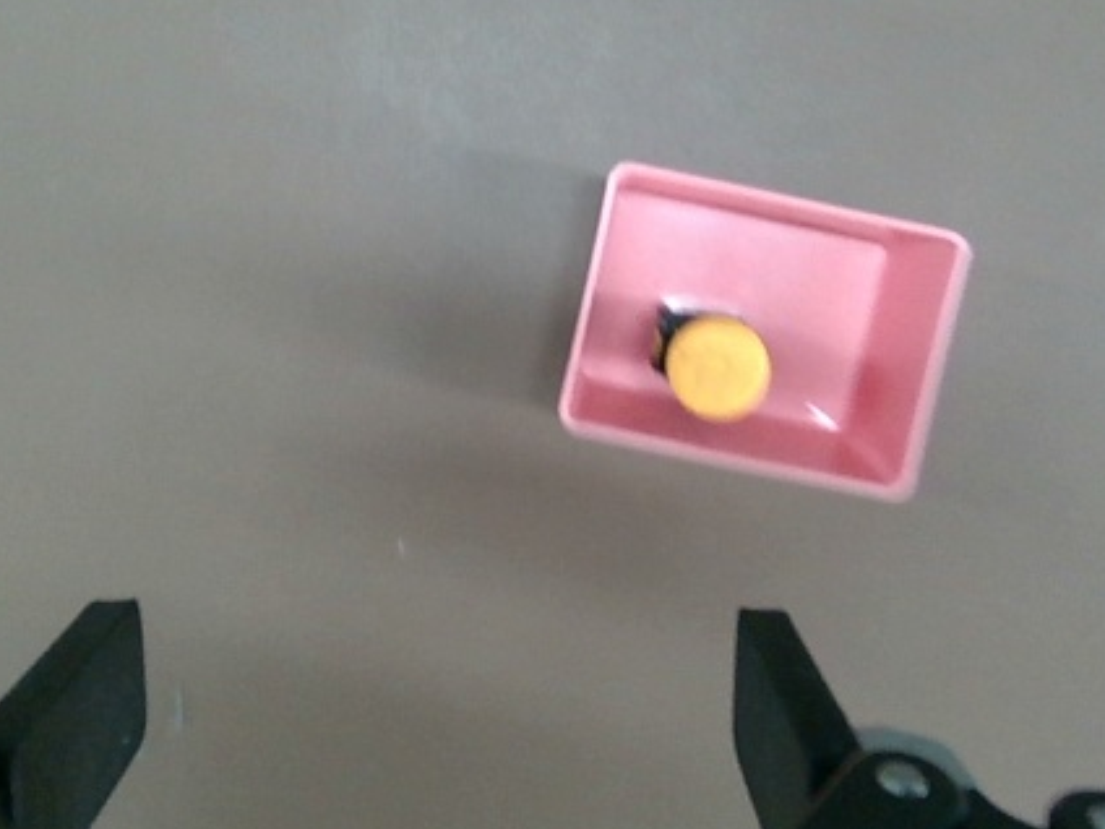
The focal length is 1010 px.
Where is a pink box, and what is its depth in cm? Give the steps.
Pixel: (848, 290)
Endpoints: (585, 294), (942, 371)
Size in pixels = sqrt((942 - 585)**2 + (371 - 294)**2) = 365 px
Physical size ~ 15.8 cm
Distance from the camera = focal length * physical size / size in pixels = 1010 * 15.8 / 365 = 43.7 cm
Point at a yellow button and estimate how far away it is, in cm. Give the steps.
Pixel: (712, 355)
Endpoints: (665, 368), (770, 368)
Size in pixels = 770 - 665 = 105 px
Physical size ~ 4.0 cm
Distance from the camera = focal length * physical size / size in pixels = 1010 * 4.0 / 105 = 38.5 cm
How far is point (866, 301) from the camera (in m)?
0.470
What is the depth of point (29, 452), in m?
0.486
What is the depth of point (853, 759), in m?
0.111
